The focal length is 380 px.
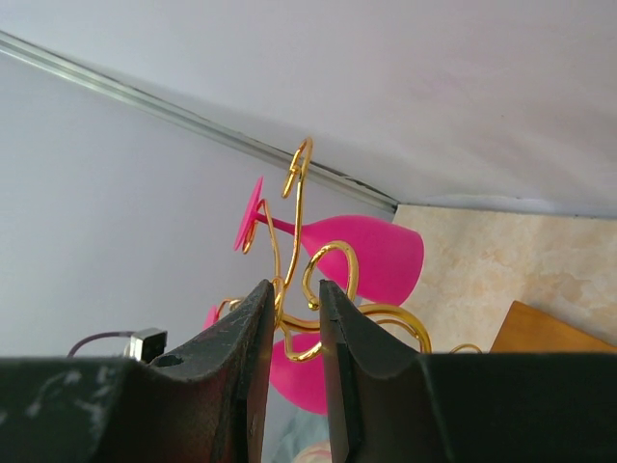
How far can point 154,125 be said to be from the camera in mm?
766

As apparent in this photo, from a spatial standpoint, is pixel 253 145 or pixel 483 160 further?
pixel 253 145

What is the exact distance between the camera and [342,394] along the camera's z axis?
0.083 m

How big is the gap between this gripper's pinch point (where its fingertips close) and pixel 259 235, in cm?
70.5

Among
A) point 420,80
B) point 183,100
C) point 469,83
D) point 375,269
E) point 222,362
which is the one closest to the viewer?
point 222,362

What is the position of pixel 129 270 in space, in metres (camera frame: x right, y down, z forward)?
(-0.376, 0.075, 0.791)

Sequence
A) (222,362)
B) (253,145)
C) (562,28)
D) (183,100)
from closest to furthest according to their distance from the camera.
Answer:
1. (222,362)
2. (562,28)
3. (183,100)
4. (253,145)

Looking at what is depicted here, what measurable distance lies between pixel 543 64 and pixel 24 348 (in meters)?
0.960

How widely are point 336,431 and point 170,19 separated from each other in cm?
40.7

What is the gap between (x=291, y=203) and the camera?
0.853 metres

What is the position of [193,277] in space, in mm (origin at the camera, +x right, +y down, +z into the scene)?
(-251, 93, 824)

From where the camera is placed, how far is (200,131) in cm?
78.2

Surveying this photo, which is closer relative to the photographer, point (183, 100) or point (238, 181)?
point (183, 100)

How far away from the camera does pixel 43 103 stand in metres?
0.716

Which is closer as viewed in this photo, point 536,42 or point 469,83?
point 536,42

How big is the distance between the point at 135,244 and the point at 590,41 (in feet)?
2.589

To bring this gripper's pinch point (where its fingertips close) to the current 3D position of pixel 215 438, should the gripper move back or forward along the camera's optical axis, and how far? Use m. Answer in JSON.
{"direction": "back", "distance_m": 0.089}

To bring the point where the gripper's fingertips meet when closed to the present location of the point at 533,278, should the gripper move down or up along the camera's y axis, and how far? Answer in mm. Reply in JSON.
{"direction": "down", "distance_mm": 32}

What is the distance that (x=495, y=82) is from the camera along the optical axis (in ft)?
0.892

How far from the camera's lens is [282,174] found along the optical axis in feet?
2.760

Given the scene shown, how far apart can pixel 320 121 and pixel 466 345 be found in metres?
0.365

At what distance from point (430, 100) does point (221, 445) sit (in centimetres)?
34.0

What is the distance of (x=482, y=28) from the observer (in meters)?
0.218

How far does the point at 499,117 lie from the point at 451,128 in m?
0.065

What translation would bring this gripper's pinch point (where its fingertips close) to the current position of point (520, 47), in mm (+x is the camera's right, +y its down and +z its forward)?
(131, -132, 75)

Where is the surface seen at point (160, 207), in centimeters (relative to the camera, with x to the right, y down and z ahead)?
(-31.0, -5.6, 78.9)

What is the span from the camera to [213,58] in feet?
1.414
